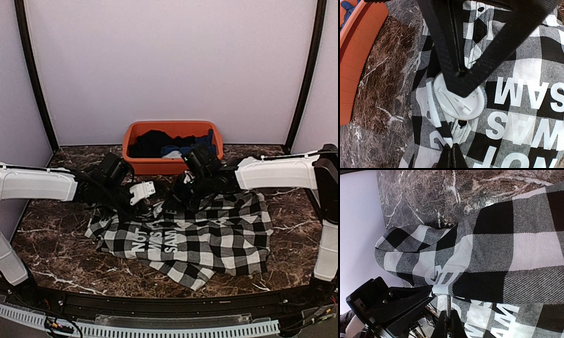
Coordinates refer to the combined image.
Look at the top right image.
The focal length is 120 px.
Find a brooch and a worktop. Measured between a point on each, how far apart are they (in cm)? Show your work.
Brooch: at (463, 104), depth: about 8.4 cm
Worktop: at (382, 70), depth: about 22.4 cm
Offset in the image plane: about 15.6 cm
Depth offset = 22.4 - 8.4 = 14.0 cm
Straight-line distance = sqrt(offset in the image plane^2 + depth offset^2) = sqrt(15.6^2 + 14.0^2) = 21.0 cm
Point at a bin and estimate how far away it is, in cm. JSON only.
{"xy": [357, 52], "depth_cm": 19.7}
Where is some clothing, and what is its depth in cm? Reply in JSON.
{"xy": [536, 70], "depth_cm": 12.5}
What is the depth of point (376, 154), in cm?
18.4
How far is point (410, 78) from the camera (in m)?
0.204
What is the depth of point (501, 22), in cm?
17.1
